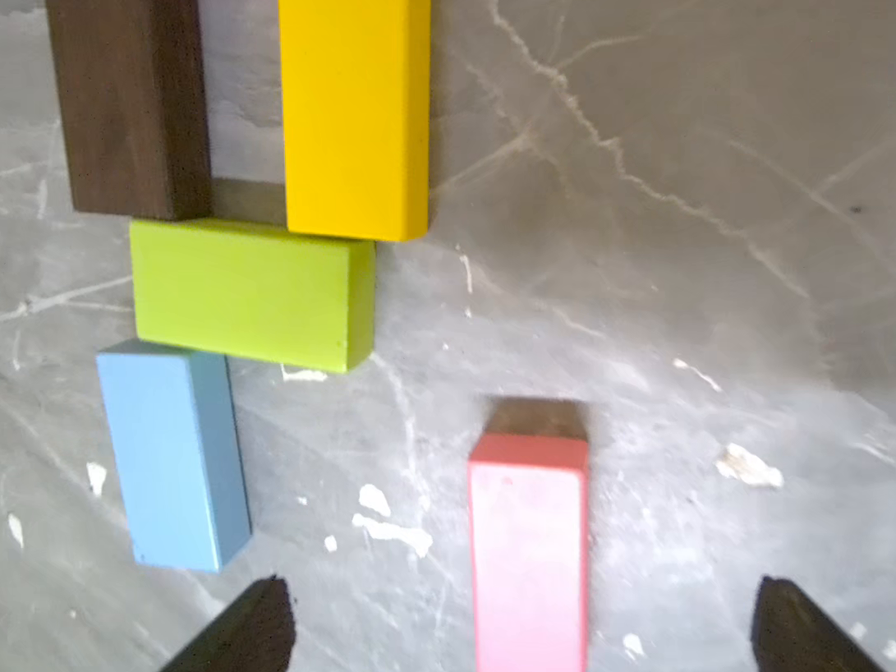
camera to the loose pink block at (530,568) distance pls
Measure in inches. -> 5.4 in
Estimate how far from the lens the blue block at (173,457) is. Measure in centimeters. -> 15.1 cm
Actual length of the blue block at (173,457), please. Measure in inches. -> 2.4 in
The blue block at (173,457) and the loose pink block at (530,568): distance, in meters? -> 0.100 m
